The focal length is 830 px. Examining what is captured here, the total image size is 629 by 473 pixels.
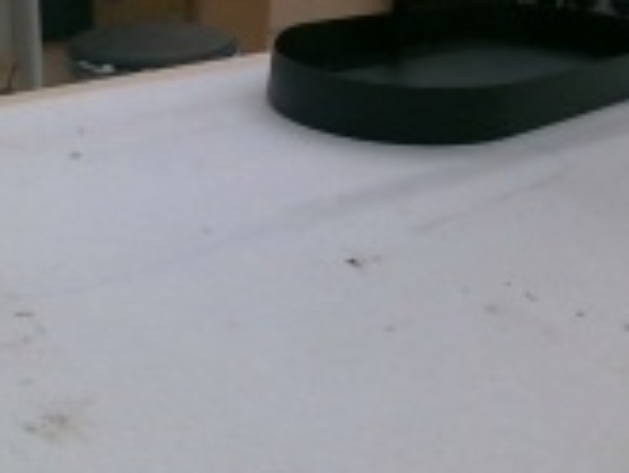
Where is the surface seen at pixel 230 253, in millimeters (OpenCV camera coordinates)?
(-31, 6, 298)

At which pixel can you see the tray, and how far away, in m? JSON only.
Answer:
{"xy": [466, 97], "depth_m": 0.411}

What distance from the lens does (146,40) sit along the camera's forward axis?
55.31 inches

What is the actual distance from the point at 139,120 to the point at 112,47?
1003mm

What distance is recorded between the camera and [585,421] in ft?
0.75

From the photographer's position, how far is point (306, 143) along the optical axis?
411 mm

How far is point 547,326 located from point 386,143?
169mm

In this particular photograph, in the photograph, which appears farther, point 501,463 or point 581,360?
point 581,360

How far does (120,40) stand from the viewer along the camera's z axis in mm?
1404

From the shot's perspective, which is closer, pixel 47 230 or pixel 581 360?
pixel 581 360

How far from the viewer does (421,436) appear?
216 millimetres

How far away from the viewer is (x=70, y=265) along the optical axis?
281 mm

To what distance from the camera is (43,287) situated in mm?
266

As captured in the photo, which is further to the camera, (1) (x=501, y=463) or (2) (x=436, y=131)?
(2) (x=436, y=131)

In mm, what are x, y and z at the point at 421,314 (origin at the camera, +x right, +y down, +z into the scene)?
(33, 24, 270)

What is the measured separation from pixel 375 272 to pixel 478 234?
0.180 feet

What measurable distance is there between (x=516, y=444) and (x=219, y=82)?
338mm

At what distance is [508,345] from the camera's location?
25.7cm
